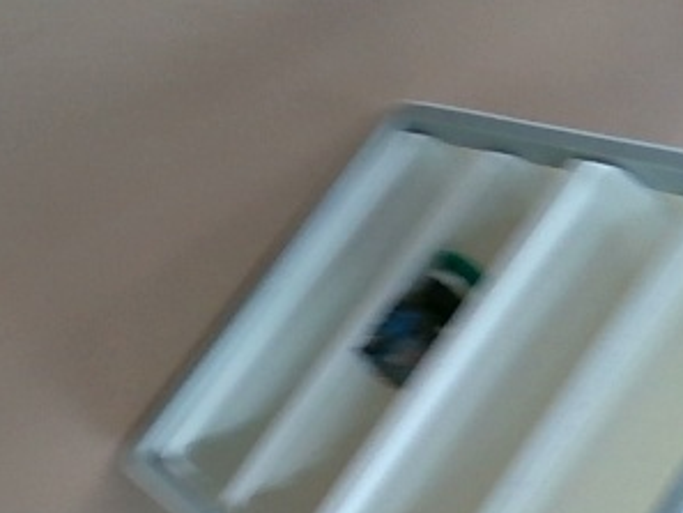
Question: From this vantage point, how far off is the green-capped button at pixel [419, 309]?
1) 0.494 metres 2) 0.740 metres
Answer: 1)

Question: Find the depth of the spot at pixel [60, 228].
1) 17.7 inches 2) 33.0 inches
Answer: 1)

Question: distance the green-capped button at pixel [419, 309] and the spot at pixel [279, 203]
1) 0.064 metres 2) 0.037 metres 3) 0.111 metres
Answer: 3)

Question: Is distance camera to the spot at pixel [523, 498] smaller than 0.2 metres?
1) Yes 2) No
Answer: 2)

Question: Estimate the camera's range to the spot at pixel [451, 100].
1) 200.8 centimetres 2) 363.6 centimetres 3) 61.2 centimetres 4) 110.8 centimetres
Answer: 3)

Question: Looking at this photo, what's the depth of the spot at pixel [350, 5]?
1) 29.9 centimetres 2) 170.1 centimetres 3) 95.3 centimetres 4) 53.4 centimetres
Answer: 4)

